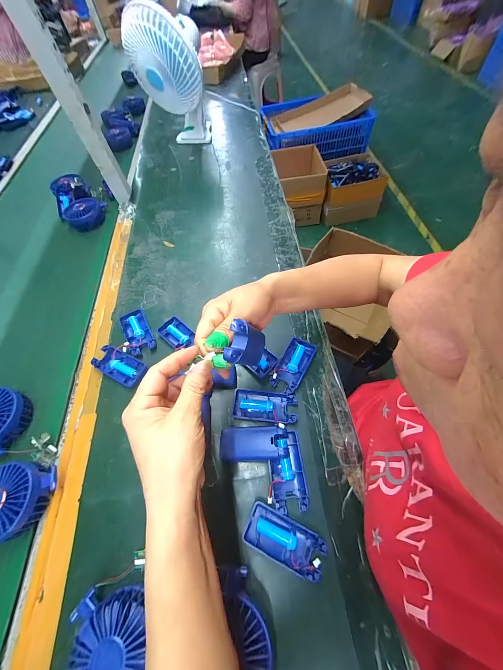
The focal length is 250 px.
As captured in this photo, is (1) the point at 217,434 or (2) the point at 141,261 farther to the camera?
(2) the point at 141,261

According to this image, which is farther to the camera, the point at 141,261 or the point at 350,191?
the point at 350,191

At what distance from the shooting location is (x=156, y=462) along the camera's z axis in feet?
0.62

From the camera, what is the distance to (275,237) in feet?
1.85

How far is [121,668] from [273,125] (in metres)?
2.02

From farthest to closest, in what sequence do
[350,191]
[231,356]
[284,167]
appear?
[284,167], [350,191], [231,356]

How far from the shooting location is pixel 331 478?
0.33m

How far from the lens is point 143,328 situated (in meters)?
0.45

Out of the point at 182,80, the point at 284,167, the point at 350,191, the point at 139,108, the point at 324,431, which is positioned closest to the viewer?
the point at 324,431

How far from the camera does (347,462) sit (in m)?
0.34

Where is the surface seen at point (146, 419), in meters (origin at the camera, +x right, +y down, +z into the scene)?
(-0.085, 0.068, 0.202)

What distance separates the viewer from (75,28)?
5.059ft

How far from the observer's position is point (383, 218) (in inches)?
56.99

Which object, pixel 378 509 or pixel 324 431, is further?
pixel 324 431

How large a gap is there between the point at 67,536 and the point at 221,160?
88.4 cm

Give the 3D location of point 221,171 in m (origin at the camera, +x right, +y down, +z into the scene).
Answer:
(-0.087, -0.464, 0.713)

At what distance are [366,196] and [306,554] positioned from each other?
61.71 inches

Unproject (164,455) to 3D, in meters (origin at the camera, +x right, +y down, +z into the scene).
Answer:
(-0.067, 0.092, 0.191)

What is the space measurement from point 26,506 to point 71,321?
396mm

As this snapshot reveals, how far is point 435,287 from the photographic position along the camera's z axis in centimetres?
7.2

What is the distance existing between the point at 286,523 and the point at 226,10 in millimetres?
2355

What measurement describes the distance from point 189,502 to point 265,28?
7.415 feet

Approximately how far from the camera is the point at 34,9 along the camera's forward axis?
1.266 feet
